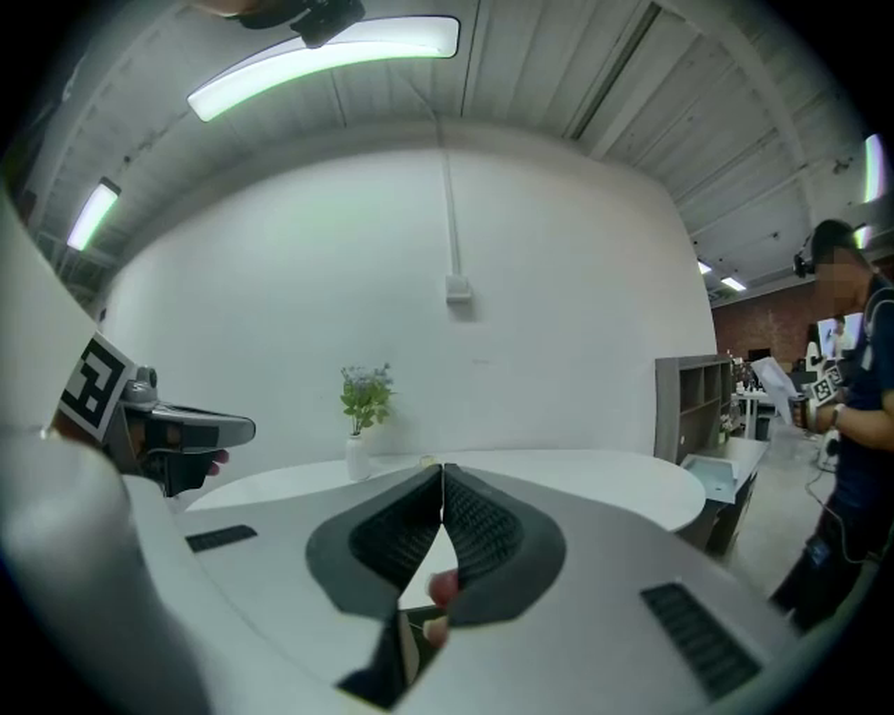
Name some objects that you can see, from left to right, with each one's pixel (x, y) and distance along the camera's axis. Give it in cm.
- white vase: [356, 458]; 49.7 cm
- green potted plant: [366, 393]; 53.3 cm
- white wall outlet box: [458, 289]; 68.8 cm

